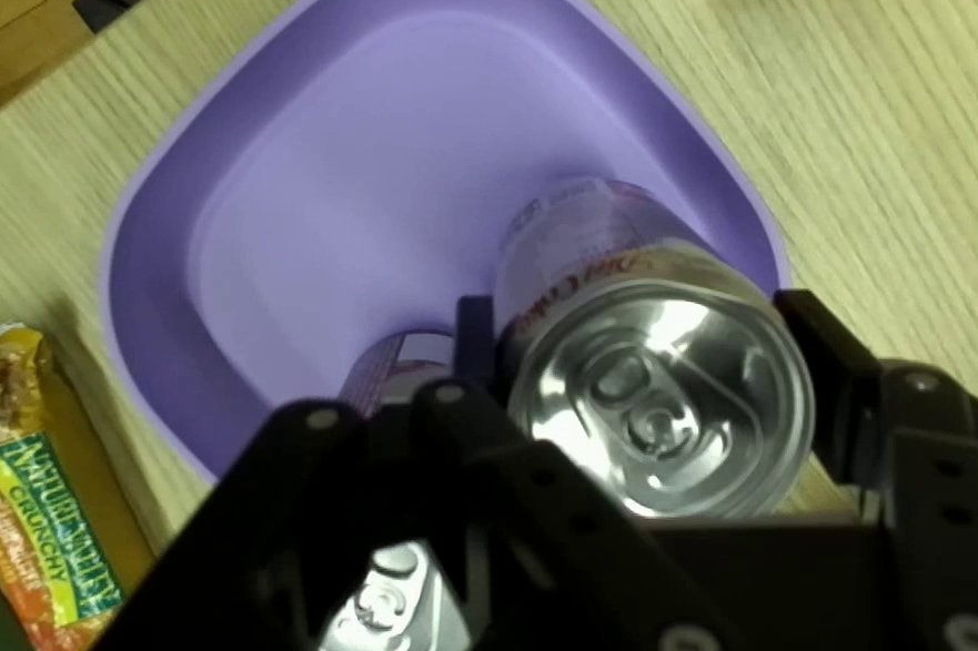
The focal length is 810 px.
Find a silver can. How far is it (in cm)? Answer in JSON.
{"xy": [649, 353], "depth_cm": 14.6}
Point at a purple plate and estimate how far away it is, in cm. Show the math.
Pixel: (442, 87)
Edges: (100, 282), (673, 90)
Size in pixels = √((673 - 100)² + (282 - 90)²) = 604 px
Real size ≈ 17.6 cm
Distance = focal length × real size / size in pixels = 810 × 17.6 / 604 = 23.6 cm
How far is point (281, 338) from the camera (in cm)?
27.3
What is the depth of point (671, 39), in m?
0.25
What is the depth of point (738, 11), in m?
0.25
